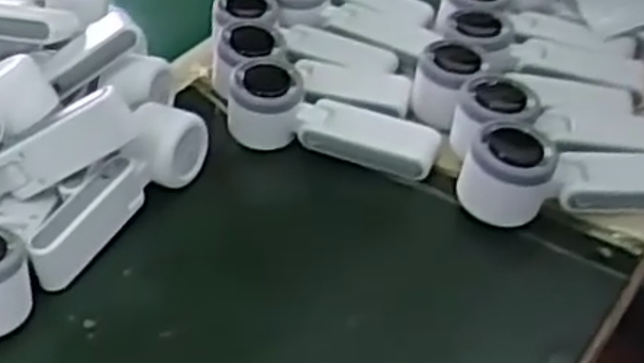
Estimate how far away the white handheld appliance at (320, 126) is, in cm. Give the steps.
Endpoints: (227, 97), (442, 139)
Actual size ≈ 16.9 cm
Size in pixels = √((442 - 227)² + (139 - 97)²) = 219 px
Focal length ≈ 920 px
Depth = focal length × actual size / size in pixels = 920 × 16.9 / 219 = 71.0 cm
